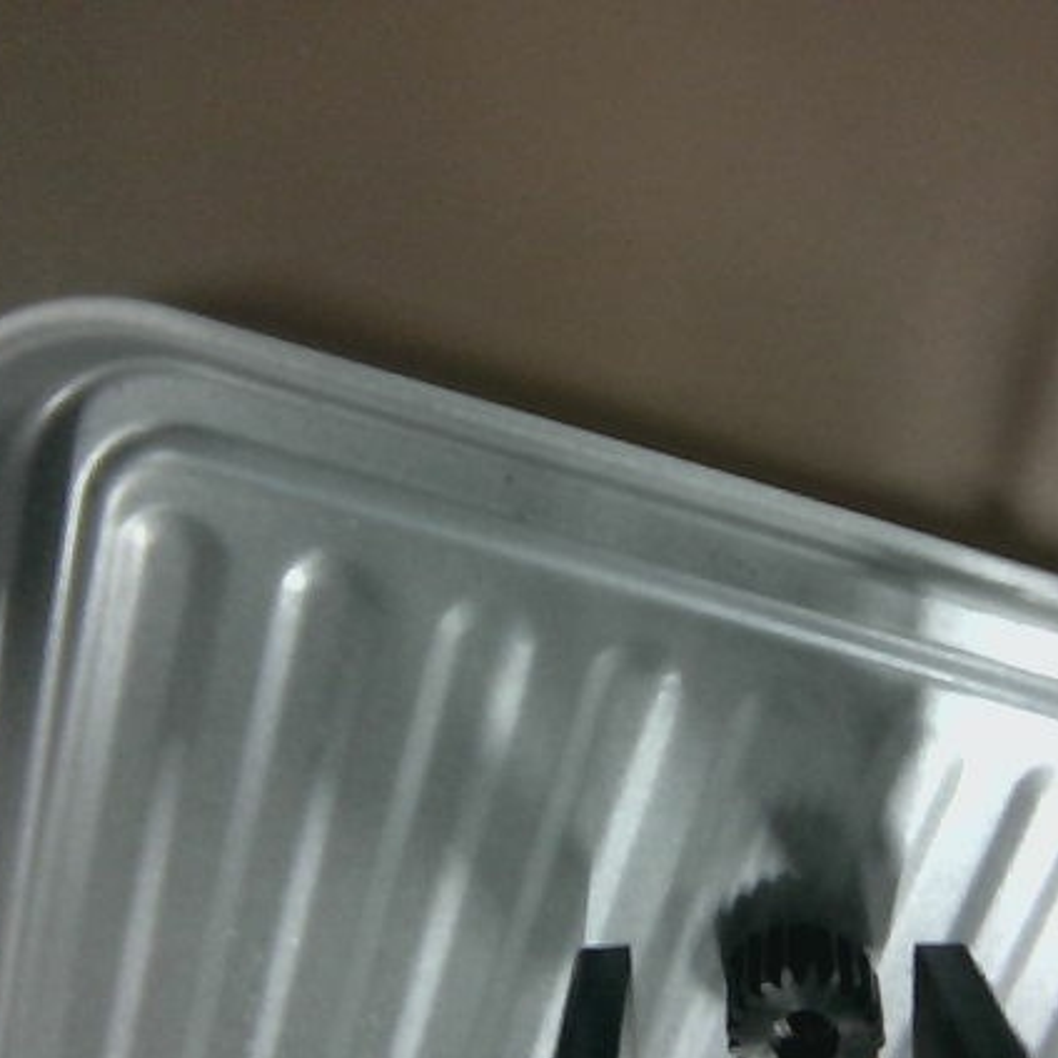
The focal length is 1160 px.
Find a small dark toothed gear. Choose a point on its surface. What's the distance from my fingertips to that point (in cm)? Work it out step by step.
Where the fingertips would meet: pixel (771, 1016), depth ≈ 16.0 cm
Small dark toothed gear: pixel (807, 1034), depth ≈ 15.6 cm
Ahead = object depth − fingertip depth = 15.6 − 16.0 = -0.4 cm
Right of the fingertips ≈ 0.4 cm
Down from the fingertips ≈ 0.1 cm
Straight-line distance = √(ahead² + right² + down²) = √((-0.4)² + 0.4² + 0.1²) = 0.6 cm
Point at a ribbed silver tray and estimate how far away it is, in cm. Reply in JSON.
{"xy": [328, 692], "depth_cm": 15.0}
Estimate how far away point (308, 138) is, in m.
0.131
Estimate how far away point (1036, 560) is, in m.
0.147
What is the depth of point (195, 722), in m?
0.151
